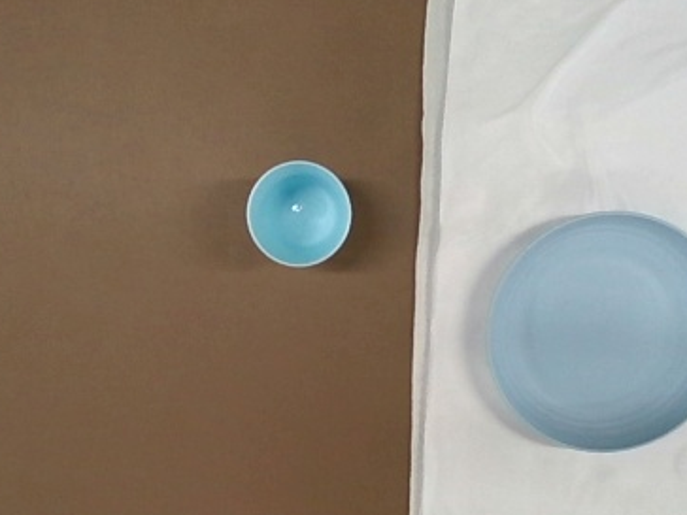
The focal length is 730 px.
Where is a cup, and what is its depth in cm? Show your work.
Location: (299, 214)
Edge pixels: (246, 215), (351, 215)
Apparent size = 351 − 246 = 105 px
Real size ≈ 8.2 cm
Depth = focal length × real size ÷ apparent size = 730 × 8.2 ÷ 105 = 57.0 cm
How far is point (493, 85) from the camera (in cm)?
58.3
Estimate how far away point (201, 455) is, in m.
0.625
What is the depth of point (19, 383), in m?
0.628
